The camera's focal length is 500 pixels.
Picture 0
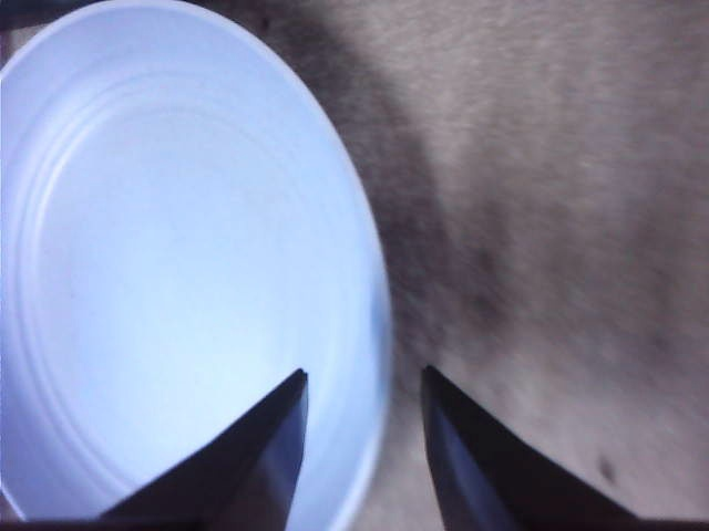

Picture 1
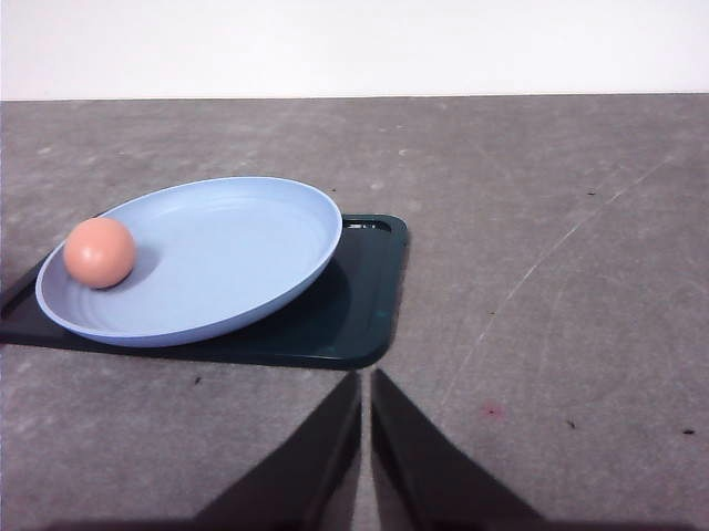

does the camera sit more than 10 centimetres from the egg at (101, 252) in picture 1 yep
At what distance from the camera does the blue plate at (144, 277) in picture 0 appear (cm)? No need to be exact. Estimated at 19 centimetres.
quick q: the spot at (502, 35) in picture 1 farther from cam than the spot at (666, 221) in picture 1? yep
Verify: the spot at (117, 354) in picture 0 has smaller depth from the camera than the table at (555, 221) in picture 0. nope
